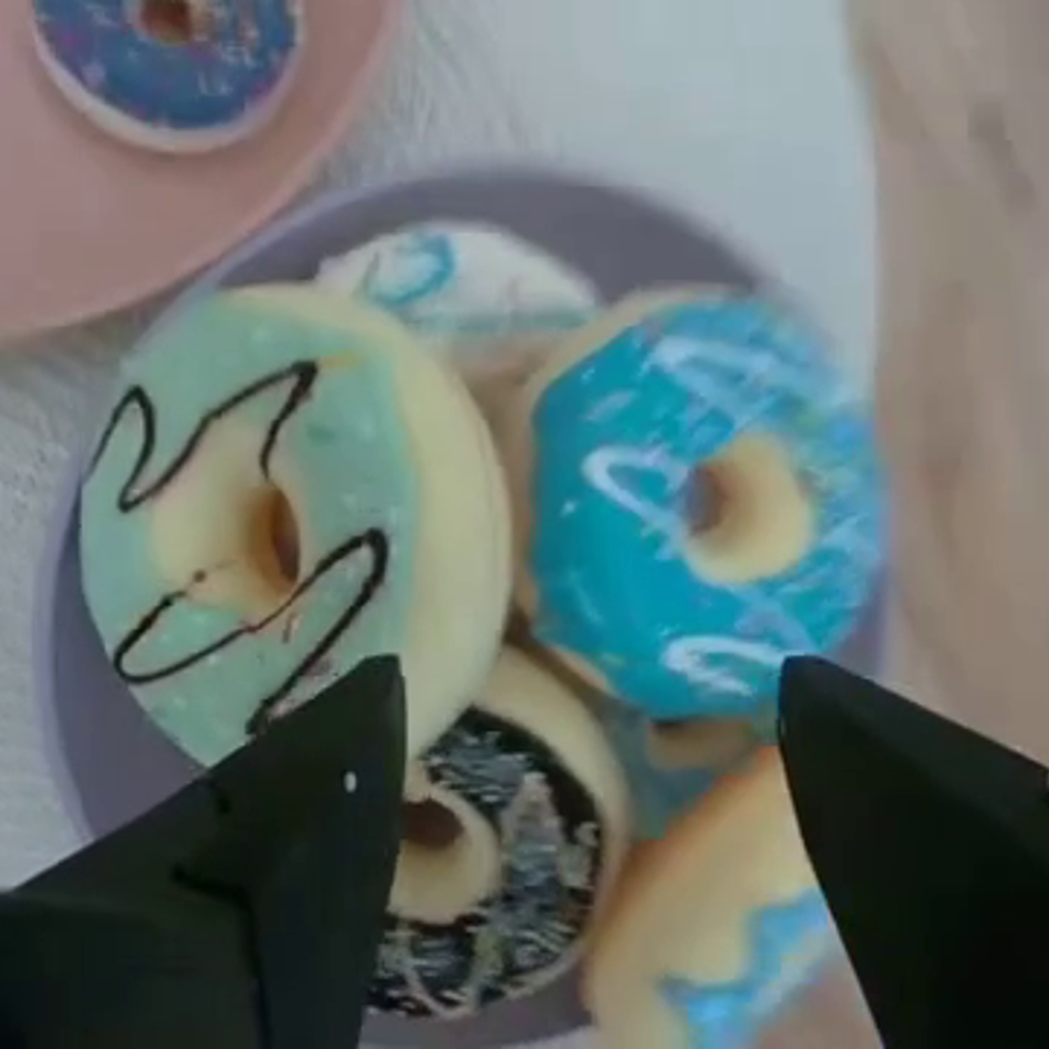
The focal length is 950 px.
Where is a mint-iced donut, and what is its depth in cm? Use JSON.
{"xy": [289, 496], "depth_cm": 14.1}
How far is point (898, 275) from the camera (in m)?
0.263
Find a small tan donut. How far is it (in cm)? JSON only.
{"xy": [718, 936], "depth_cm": 16.1}
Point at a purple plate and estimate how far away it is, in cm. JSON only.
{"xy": [633, 246], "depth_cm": 20.9}
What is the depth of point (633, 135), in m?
0.227
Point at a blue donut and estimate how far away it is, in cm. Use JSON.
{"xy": [187, 71], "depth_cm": 17.4}
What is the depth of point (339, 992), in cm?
8.0
